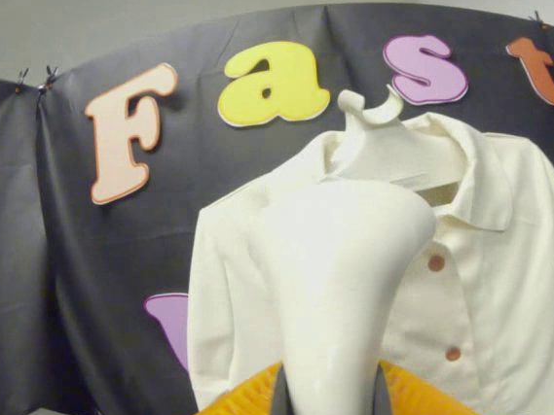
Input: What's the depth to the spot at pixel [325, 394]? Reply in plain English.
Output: The camera sees the spot at pixel [325, 394] at a depth of 10 centimeters.
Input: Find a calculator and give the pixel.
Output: I don't see a calculator.
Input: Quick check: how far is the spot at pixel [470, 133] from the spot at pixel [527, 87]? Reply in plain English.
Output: As the crow flies, the spot at pixel [470, 133] to the spot at pixel [527, 87] is 64 centimeters.
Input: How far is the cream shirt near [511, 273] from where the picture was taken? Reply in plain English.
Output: Measured from the camera, the cream shirt near [511, 273] is 23 centimeters away.
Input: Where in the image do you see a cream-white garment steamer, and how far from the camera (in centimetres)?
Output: [338, 303], 12 centimeters
